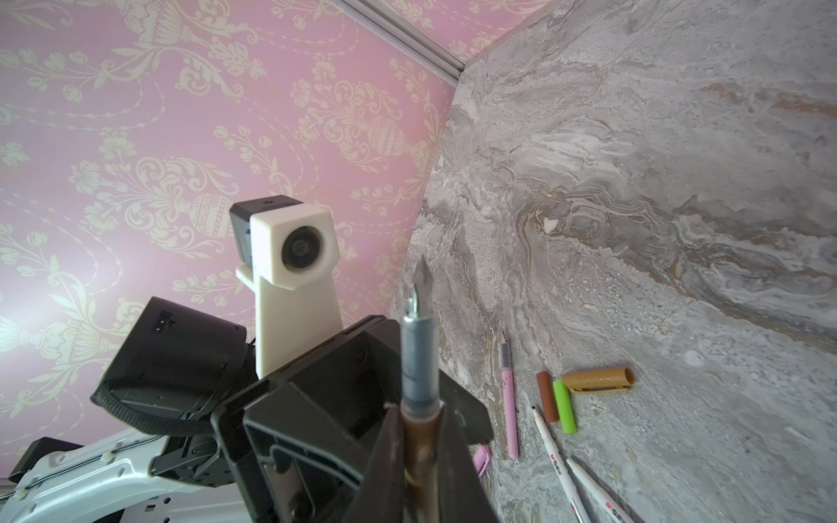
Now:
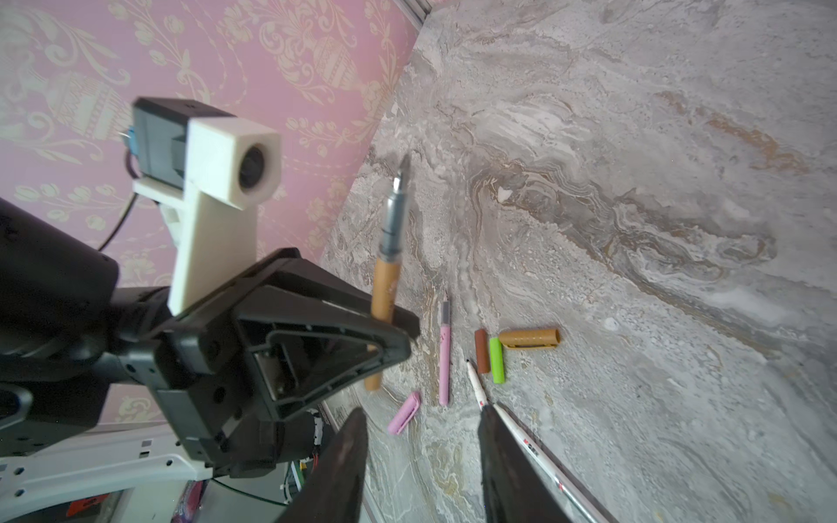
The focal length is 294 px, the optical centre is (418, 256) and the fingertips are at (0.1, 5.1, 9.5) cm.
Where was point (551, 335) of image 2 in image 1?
[620, 375]
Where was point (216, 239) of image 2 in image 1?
[287, 316]
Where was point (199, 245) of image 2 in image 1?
[268, 324]
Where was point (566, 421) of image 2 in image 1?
[657, 482]
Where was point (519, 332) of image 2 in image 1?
[585, 373]
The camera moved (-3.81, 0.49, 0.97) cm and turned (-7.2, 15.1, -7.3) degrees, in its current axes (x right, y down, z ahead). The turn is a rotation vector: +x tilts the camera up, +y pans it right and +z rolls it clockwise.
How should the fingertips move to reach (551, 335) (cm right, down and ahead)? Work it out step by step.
In image 1: (620, 375)
Lens distortion: small
Without the rotation = (620, 375) rotated by (7.2, -15.1, 7.3) degrees = (505, 339)
Shift in x = 505 − 551 = -46 px
Pixels from centre = 505 − 418 = 87 px
Depth = (focal length × move right − pixels from centre × move ahead) / shift = (294 × (-3.81) − 87 × 0.97) / (-46) = (-1120.14 − 84.39) / (-46) = -1204.53 / (-46) = 26.2 cm
Right of the camera ≈ 11.8 cm
Down from the camera ≈ 6.5 cm
From the fingertips = (right, down, depth) − fingertips = (11.8, 6.5, 26.2) − (0.1, 5.1, 9.5) = (11.7, 1.4, 16.7) cm
Between the fingers? no
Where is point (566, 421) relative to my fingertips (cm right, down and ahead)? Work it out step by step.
In image 1: (657, 482)
Lens distortion: small
Without the rotation = (657, 482) rotated by (7.2, -15.1, 7.3) degrees = (516, 421)
Shift in x = 516 − 566 = -50 px
Pixels from centre = 516 − 418 = 98 px
Depth = (focal length × move right − pixels from centre × move ahead) / shift = (294 × (-3.81) − 98 × 0.97) / (-50) = (-1120.14 − 95.06) / (-50) = -1215.2 / (-50) = 24.3 cm
Right of the camera ≈ 12.2 cm
Down from the camera ≈ 12.7 cm
From the fingertips = (right, down, depth) − fingertips = (12.2, 12.7, 24.3) − (0.1, 5.1, 9.5) = (12.1, 7.6, 14.8) cm
Between the fingers? no
